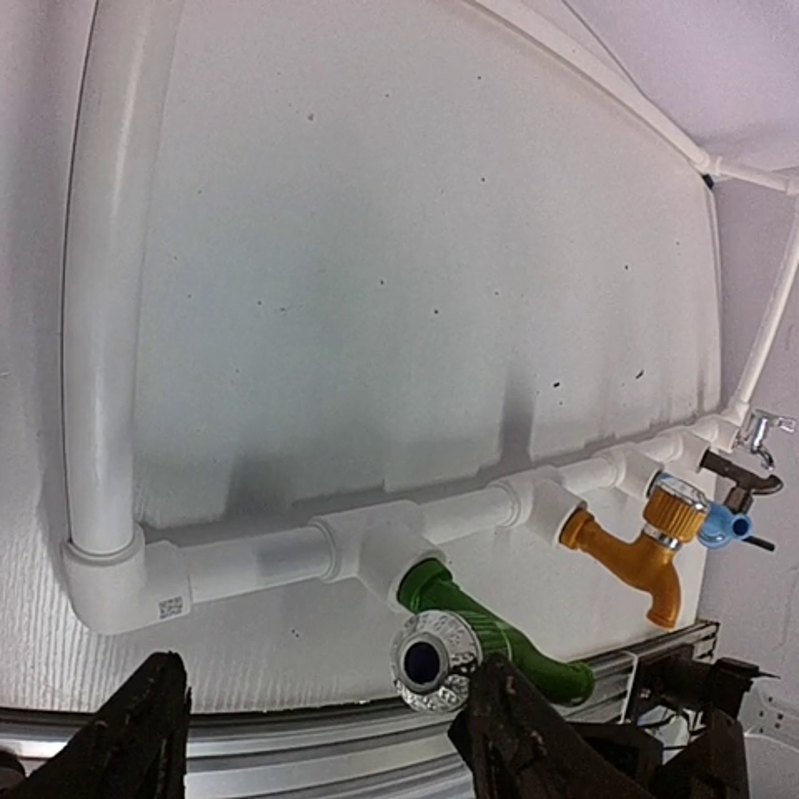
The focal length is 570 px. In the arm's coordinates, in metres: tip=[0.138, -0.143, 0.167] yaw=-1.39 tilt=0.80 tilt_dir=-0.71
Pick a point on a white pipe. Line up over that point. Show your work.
White pipe: at (132, 42)
Going straight down, the gripper lands at: (124, 541)
Error right in the image ≈ -0.024 m
Error up in the image ≈ 0.145 m
Image right, in the arm's axes = (cos(yaw), sin(yaw)) = (cos(-1.39), sin(-1.39)) = (0.180, -0.984)
Image up, in the arm's axes = (-sin(yaw), cos(yaw)) = (0.984, 0.180)
Move = error right × image right + error up × image up = -0.024 × (0.180, -0.984) + 0.145 × (0.984, 0.180) = (0.138, 0.050) m
New position = tip + move = (0.138, -0.143) + (0.138, 0.050) = (0.276, -0.093) m
Length of the move = √(0.138² + 0.050²) = 0.147 m
Already lined up (within 0.02 m)? 0.147 ≥ 0.02, so no
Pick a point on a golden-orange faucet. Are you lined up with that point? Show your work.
Golden-orange faucet: at (674, 511)
Going straight down, the gripper lands at: (124, 541)
Error right in the image ≈ 0.278 m
Error up in the image ≈ -0.015 m (measured parallel to the ground, though from here the point appears above the landing spot)
Image right, in the arm's axes = (cos(yaw), sin(yaw)) = (cos(-1.39), sin(-1.39)) = (0.180, -0.984)
Image up, in the arm's axes = (-sin(yaw), cos(yaw)) = (0.984, 0.180)
Move = error right × image right + error up × image up = 0.278 × (0.180, -0.984) + (-0.015) × (0.984, 0.180) = (0.035, -0.276) m
New position = tip + move = (0.138, -0.143) + (0.035, -0.276) = (0.173, -0.419) m
Length of the move = √(0.035² + (-0.276)²) = 0.278 m
Lined up (within 0.02 m)? 0.278 ≥ 0.02, so no
